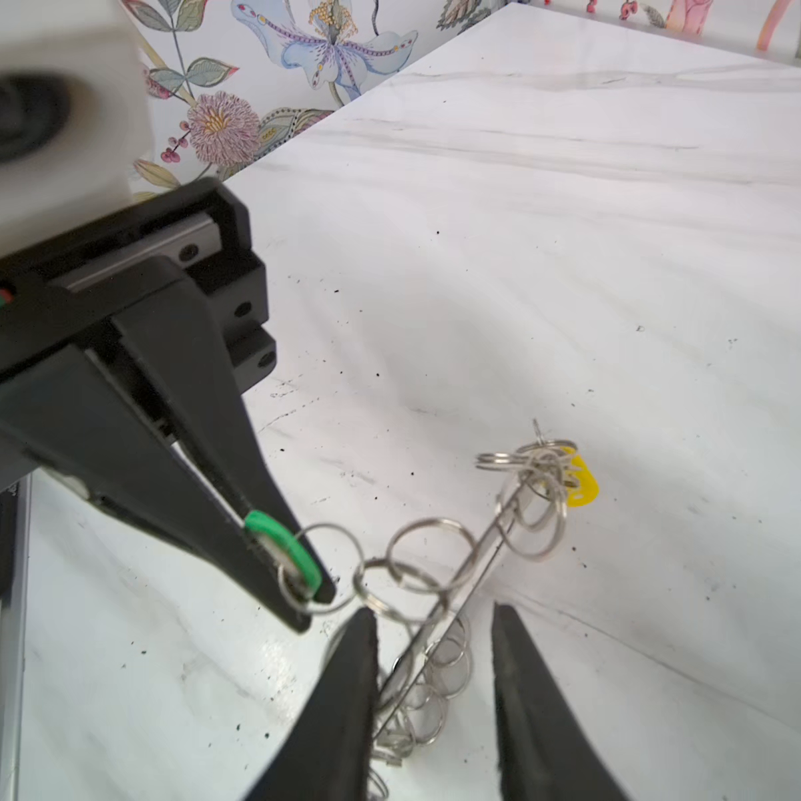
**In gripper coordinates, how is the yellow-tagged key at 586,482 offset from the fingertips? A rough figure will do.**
Move 0.09 meters to the right, 0.07 meters down and 0.13 meters forward.

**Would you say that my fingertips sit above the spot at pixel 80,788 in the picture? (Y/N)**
Y.

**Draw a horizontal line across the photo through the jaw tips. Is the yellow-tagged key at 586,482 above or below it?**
In the photo, the yellow-tagged key at 586,482 is above the jaw tips.

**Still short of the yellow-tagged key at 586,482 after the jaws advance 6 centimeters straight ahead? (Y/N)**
Y

